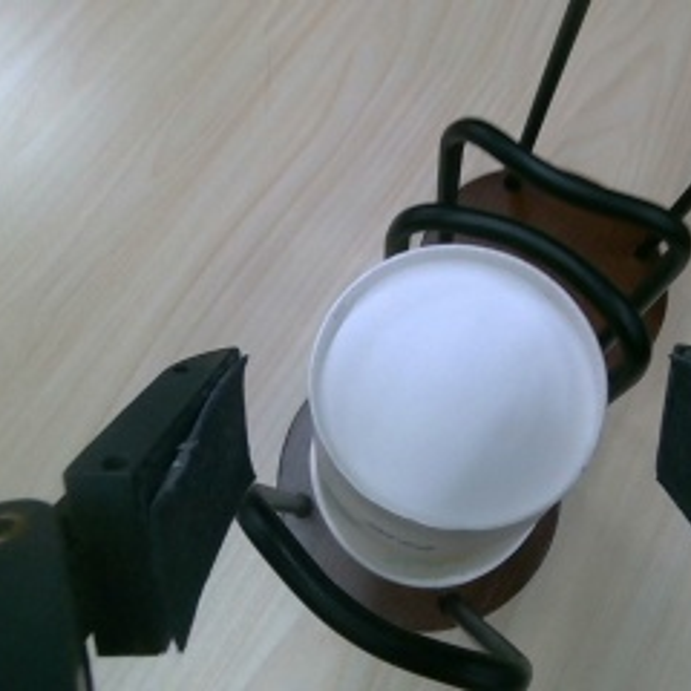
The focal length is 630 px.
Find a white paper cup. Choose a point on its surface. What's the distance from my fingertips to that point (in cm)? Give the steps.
Where the fingertips would meet: at (448, 387), depth ≈ 11.4 cm
White paper cup: at (459, 367), depth ≈ 11.9 cm
Ahead = object depth - fingertip depth = 11.9 - 11.4 = 0.5 cm
Right of the fingertips ≈ 0.3 cm
Down from the fingertips ≈ -0.3 cm
Total distance = √(ahead² + right² + down²) = √(0.5² + 0.3² + (-0.3)²) = 0.7 cm
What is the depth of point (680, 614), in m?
0.23
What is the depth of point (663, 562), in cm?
23.8
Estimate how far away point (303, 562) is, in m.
0.11
